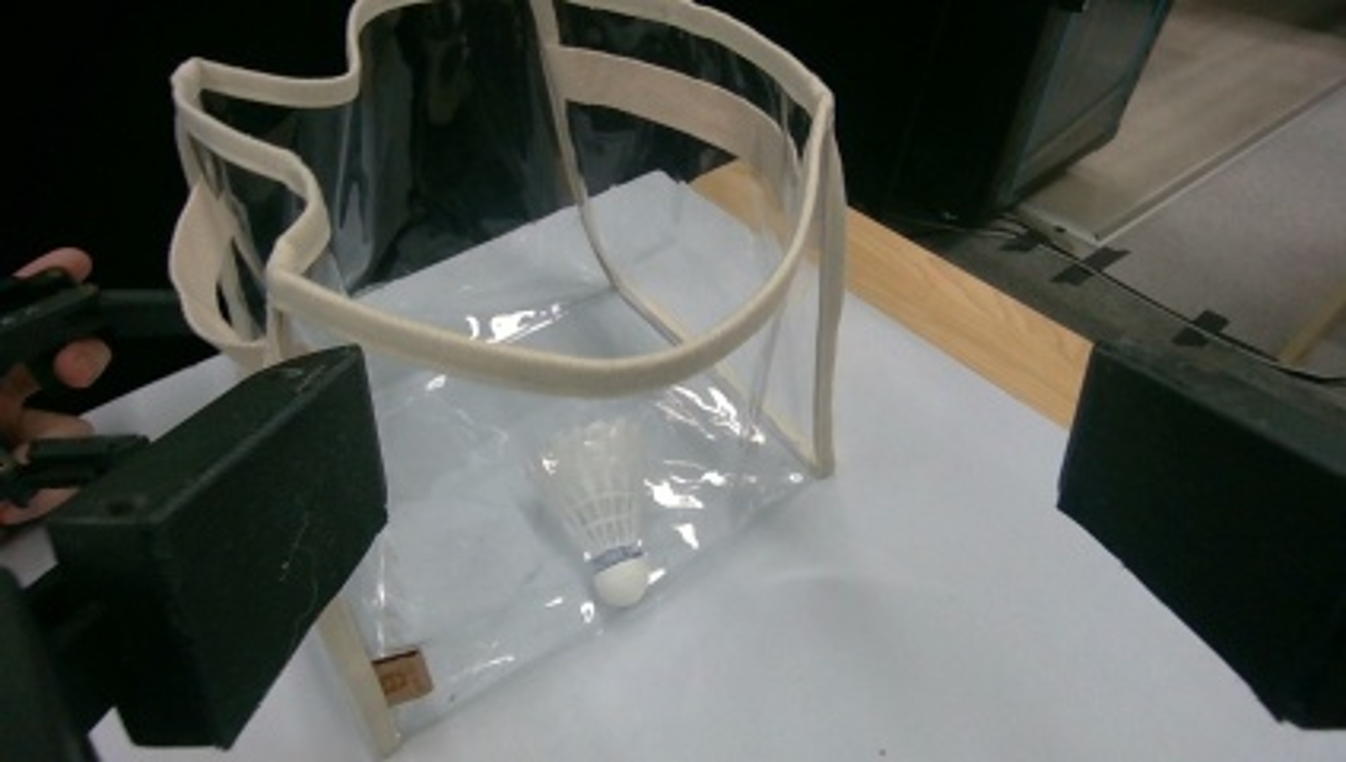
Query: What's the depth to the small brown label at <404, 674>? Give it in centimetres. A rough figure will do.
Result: 26 centimetres
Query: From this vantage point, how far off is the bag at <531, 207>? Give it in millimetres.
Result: 517 millimetres
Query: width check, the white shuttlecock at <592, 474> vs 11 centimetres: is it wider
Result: no
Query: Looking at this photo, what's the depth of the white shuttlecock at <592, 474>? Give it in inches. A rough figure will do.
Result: 15 inches
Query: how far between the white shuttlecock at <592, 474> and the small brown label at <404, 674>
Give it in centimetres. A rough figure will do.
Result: 14 centimetres
